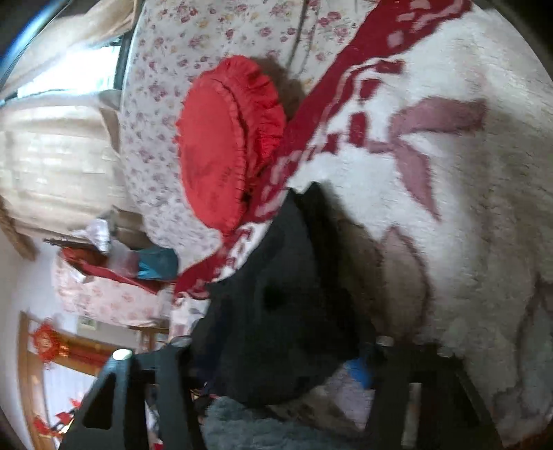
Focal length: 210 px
| distance from camera to pixel (385, 181) | 103 mm |
| nearer the camera, pixel (146, 306) or pixel (395, 142) | pixel (395, 142) |
| closer: pixel (109, 303) or pixel (408, 108) | pixel (408, 108) |
| nearer the camera, pixel (275, 190) or pixel (135, 324) | pixel (275, 190) |
